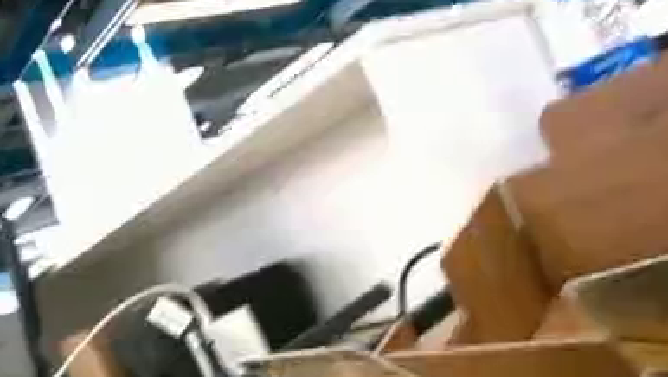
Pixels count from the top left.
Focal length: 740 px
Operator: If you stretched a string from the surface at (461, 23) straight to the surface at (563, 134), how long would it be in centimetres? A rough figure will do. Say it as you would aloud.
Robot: thirty-three centimetres
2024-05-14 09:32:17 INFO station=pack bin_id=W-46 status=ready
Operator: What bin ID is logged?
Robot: The logged bin ID is W-46.
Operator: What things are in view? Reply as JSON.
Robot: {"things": ["brown cardboard boxes", "white panel or partition", "pale cable", "black cable", "dark objects", "blue object", "bright ceiling lights"]}
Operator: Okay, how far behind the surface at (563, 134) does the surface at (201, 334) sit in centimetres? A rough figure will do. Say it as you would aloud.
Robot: twenty-eight centimetres
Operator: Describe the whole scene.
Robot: The view is tilted and blurred, showing an indoor space with bright lights overhead. Brown cardboard boxes fill the lower right, next to a large white surface. Cables and dark objects lie near the bottom.
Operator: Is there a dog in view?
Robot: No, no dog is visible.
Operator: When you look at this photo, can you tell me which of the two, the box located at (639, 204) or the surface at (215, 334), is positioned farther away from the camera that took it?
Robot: the surface at (215, 334)
